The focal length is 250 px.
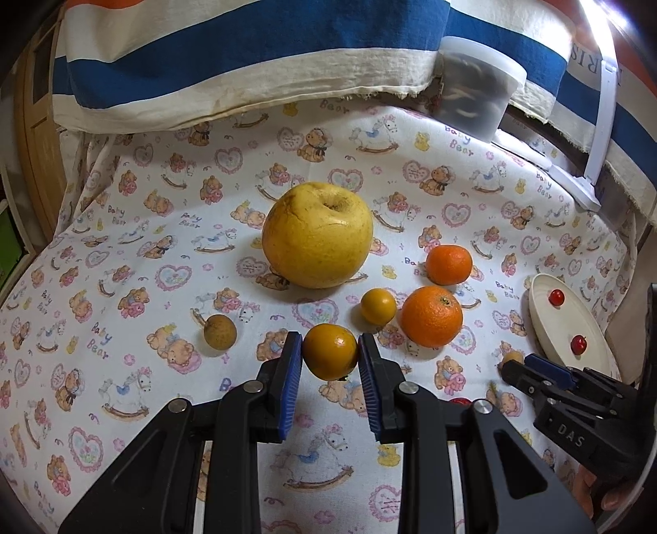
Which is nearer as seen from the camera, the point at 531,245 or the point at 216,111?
the point at 216,111

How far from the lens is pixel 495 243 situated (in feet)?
0.895

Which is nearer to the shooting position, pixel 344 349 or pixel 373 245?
pixel 344 349

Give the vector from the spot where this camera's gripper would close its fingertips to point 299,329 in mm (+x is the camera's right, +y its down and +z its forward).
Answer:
(-20, 6, 53)

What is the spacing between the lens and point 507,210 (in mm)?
240

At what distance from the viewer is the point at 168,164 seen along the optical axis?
0.244 metres

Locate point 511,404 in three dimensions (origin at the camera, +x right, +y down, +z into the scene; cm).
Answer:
(16.0, 11.3, 15.3)

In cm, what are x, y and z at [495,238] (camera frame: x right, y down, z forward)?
(21.5, -4.5, 26.9)

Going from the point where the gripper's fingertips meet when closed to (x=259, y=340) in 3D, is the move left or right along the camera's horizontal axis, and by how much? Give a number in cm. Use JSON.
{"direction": "left", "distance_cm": 4.8}

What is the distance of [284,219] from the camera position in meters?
0.175

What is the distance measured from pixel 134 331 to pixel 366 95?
273 millimetres

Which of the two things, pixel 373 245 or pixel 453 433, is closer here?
pixel 453 433

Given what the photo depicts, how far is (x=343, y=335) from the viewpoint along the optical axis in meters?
0.110

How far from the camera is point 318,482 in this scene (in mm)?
108

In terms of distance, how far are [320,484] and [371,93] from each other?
0.290 meters

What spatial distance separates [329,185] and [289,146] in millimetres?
80

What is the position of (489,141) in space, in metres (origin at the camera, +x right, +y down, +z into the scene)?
(0.187, -0.153, 0.216)

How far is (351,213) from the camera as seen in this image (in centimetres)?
18.3

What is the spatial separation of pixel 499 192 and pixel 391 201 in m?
0.130

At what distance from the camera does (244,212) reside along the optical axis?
272mm

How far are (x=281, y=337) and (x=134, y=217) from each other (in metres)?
0.266

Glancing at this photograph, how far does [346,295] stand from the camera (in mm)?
215

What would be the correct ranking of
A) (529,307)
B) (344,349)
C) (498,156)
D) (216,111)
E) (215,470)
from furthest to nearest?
(529,307)
(498,156)
(216,111)
(344,349)
(215,470)

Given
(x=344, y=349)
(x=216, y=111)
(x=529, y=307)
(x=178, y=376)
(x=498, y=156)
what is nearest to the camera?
(x=344, y=349)

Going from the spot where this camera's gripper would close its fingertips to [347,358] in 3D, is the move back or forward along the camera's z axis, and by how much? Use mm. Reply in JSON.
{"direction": "back", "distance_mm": 25}

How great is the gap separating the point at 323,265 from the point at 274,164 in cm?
14.2

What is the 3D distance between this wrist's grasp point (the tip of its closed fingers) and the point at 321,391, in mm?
47
